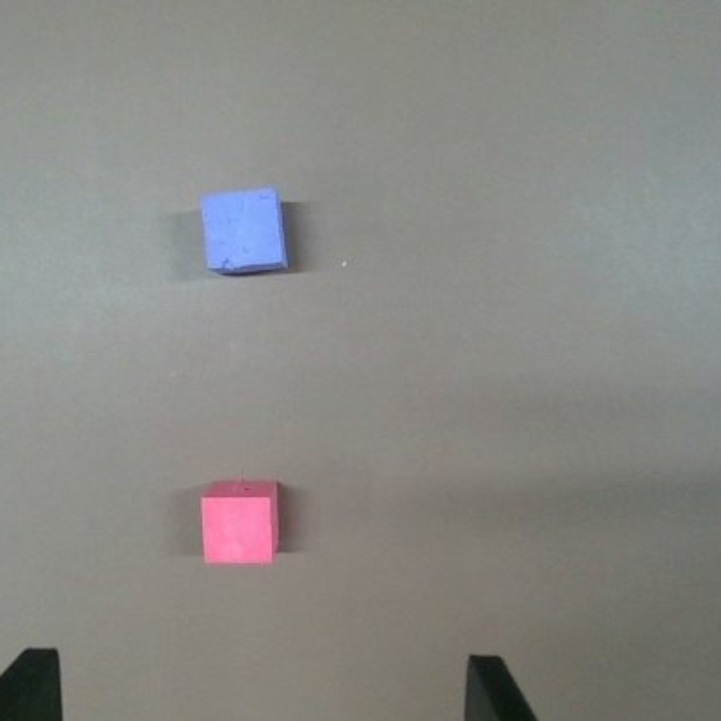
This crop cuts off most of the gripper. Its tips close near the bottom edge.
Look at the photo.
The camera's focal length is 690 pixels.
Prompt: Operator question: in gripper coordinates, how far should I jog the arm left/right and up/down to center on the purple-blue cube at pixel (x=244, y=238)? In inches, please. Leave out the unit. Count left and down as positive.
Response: [1.6, -7.2]

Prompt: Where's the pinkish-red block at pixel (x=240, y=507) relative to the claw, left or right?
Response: left

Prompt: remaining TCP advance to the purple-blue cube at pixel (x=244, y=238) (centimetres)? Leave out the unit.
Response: 40.7

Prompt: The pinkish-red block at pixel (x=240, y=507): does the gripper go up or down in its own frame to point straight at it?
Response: down

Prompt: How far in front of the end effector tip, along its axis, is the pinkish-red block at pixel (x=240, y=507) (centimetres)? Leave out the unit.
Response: 42.2

